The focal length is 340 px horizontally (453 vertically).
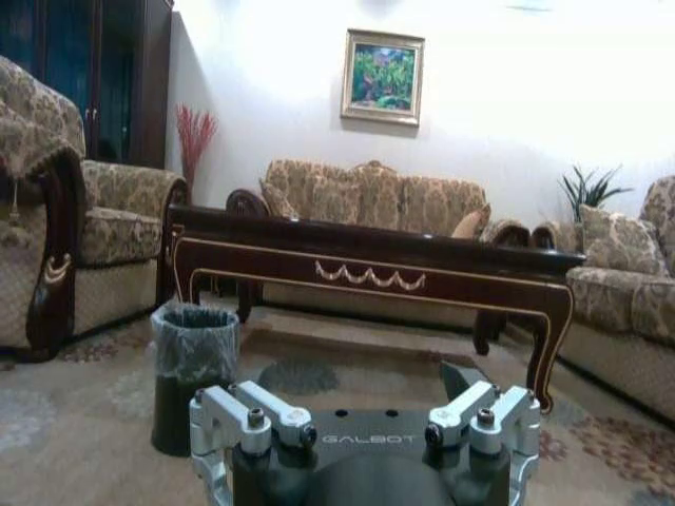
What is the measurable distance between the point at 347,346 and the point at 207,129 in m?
2.422

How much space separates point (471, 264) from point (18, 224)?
163.9 cm

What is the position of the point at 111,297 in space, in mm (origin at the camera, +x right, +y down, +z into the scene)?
(-1118, 142, 1653)

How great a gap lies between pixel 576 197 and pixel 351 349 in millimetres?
2540

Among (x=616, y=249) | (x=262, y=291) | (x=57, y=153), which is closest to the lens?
(x=57, y=153)

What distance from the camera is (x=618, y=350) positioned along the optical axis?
1580 mm

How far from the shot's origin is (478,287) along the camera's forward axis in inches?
54.15

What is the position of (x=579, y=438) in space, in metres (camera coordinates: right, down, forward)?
(0.857, 0.483, 1.217)

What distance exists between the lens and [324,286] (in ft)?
4.636

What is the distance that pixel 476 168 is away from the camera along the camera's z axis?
335.7 cm

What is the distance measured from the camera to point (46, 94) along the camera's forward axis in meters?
1.904

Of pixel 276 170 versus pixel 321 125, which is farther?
pixel 321 125

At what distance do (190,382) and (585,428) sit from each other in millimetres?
1407

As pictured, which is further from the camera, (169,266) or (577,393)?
(169,266)

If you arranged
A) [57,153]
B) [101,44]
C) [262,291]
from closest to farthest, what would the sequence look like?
[57,153] → [262,291] → [101,44]

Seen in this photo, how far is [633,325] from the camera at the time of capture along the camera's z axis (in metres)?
1.494

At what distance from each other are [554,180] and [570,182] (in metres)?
0.146

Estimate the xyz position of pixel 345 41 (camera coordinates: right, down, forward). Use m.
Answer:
(0.045, -1.615, 3.375)

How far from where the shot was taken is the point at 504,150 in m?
3.332

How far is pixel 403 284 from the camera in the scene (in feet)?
4.569

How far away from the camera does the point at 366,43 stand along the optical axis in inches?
131.92

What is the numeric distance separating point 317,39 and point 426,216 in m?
1.712

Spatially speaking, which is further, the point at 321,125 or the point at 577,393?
the point at 321,125
